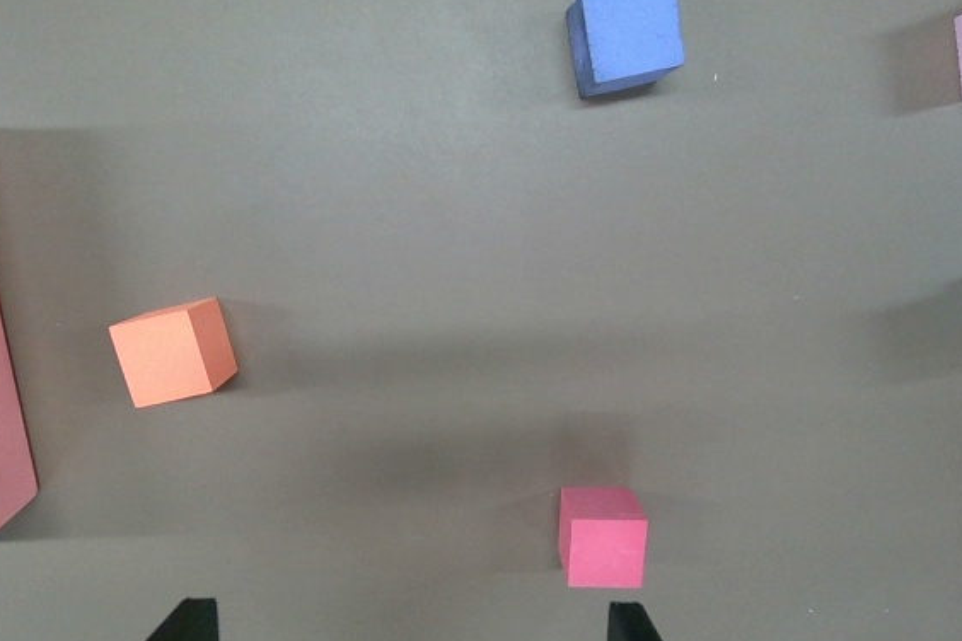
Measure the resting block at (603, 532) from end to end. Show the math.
Physical size ≈ 7.9 cm
Opposite edges: (603, 488), (603, 587)
Apparent size = 587 − 488 = 99 px
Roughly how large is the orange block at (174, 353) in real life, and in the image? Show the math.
Physical size ≈ 7.6 cm
Opposite edges: (123, 368), (227, 338)
Apparent size = √((227 − 123)² + (368 − 338)²) = 108 px
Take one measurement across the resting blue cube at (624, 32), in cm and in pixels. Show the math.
Physical size ≈ 7.1 cm
Opposite edges: (571, 44), (679, 20)
Apparent size = √((679 − 571)² + (44 − 20)²) = 111 px
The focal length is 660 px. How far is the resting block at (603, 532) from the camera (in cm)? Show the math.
Depth = focal length × physical size ÷ apparent size = 660 × 7.9 ÷ 99 = 52.7 cm
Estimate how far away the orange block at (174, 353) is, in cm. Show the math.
Depth = focal length × physical size ÷ apparent size = 660 × 7.6 ÷ 108 = 46.4 cm
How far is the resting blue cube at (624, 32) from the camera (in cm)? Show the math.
Depth = focal length × physical size ÷ apparent size = 660 × 7.1 ÷ 111 = 42.2 cm
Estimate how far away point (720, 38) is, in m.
0.472
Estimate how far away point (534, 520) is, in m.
0.567
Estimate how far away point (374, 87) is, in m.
0.482
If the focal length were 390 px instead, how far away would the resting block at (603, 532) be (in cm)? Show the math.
Depth = focal length × physical size ÷ apparent size = 390 × 7.9 ÷ 99 = 31.1 cm
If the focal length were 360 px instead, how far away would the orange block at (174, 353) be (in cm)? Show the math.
Depth = focal length × physical size ÷ apparent size = 360 × 7.6 ÷ 108 = 25.3 cm
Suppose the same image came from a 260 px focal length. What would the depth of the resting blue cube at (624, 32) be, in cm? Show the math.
Depth = focal length × physical size ÷ apparent size = 260 × 7.1 ÷ 111 = 16.6 cm
